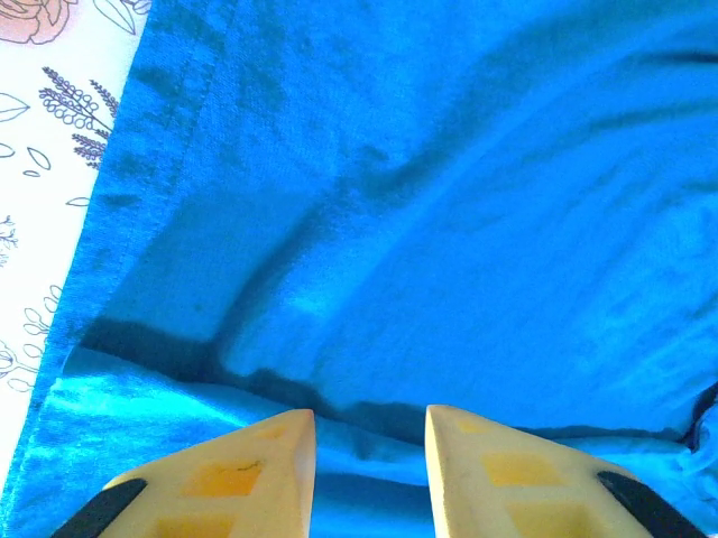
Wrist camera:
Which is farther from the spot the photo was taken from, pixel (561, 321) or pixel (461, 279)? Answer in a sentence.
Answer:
Comparing pixel (561, 321) with pixel (461, 279), the object at greater depth is pixel (561, 321).
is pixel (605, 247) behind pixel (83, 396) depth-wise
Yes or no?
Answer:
Yes.
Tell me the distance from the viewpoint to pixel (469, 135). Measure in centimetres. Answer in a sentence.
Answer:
The distance from the camera to pixel (469, 135) is 17.3 centimetres.
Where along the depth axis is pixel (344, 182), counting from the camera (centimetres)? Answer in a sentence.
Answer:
In camera coordinates, pixel (344, 182) has a depth of 15.7 centimetres.
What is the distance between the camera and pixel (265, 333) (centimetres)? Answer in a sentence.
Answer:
From the lens, pixel (265, 333) is about 15.5 centimetres away.
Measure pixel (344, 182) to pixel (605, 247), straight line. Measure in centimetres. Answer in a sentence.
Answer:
Taking depth into account, pixel (344, 182) and pixel (605, 247) are 15.5 centimetres apart.
